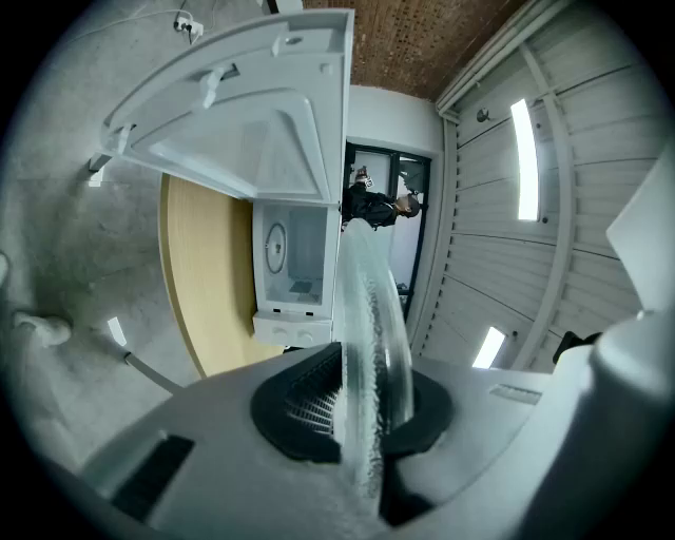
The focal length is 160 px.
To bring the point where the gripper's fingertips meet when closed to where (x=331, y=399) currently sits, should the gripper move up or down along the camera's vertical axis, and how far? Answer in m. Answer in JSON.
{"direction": "down", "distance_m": 0.037}

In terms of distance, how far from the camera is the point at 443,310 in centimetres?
239.5

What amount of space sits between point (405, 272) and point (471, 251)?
4.120ft

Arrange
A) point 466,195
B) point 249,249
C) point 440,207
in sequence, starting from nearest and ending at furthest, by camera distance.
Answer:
point 249,249, point 466,195, point 440,207

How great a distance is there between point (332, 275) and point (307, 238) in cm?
28.9

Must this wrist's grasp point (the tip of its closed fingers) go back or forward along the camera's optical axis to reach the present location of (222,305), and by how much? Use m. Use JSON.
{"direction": "forward", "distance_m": 0.201}

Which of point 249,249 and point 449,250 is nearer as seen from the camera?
point 249,249

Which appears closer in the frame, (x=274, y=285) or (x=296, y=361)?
(x=296, y=361)

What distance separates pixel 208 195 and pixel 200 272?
146 millimetres

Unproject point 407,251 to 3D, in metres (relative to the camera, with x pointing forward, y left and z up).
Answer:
(2.773, -1.242, 0.310)

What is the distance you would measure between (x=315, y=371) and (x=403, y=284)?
10.329 feet

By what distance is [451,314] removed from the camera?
2.180m

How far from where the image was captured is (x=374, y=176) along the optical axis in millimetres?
2354

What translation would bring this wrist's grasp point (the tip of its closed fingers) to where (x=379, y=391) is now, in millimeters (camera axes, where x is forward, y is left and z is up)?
(-41, -12, -11)

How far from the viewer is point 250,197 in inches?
12.64

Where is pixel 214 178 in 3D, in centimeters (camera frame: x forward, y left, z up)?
(18.9, 19.4, 13.9)

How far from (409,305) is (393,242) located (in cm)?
137.9

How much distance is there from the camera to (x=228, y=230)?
0.313 m

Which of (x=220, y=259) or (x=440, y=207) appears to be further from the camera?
(x=440, y=207)

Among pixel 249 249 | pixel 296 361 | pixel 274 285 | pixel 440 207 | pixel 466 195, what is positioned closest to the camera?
pixel 296 361

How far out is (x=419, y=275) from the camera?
9.393 feet

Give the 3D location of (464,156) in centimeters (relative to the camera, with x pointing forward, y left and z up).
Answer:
(173.3, -188.3, 169.3)

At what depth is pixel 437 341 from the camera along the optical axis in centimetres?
245.1

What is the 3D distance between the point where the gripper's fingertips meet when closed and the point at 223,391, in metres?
0.084

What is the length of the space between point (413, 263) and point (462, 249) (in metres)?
0.946

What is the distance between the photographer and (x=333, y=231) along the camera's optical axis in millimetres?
389

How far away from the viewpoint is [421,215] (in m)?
2.578
